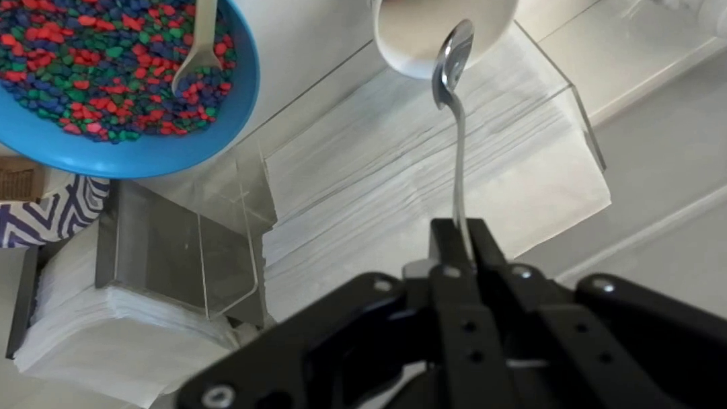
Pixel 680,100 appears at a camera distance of 14.9 inches.
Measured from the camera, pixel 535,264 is 15.2 inches away.
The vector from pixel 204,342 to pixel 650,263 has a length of 14.3 inches.
